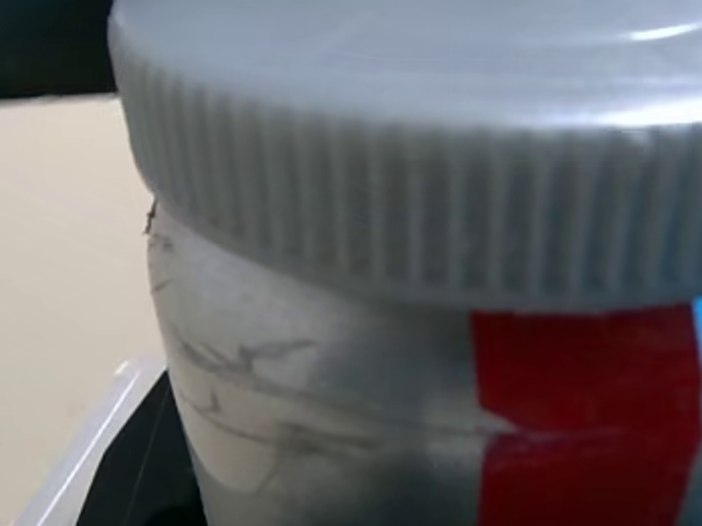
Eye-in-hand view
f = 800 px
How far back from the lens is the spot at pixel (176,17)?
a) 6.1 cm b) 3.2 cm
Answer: a
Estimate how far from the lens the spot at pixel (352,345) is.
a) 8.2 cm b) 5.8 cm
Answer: b
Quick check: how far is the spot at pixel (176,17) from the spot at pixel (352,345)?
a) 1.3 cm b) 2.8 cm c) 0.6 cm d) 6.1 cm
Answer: b
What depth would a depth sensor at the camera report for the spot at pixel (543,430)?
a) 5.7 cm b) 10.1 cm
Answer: a
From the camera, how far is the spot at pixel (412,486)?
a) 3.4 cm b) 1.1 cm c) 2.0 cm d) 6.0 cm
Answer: d
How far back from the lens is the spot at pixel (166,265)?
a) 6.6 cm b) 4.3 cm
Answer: a
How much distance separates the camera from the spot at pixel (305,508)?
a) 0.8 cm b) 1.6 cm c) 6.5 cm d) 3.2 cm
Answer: c
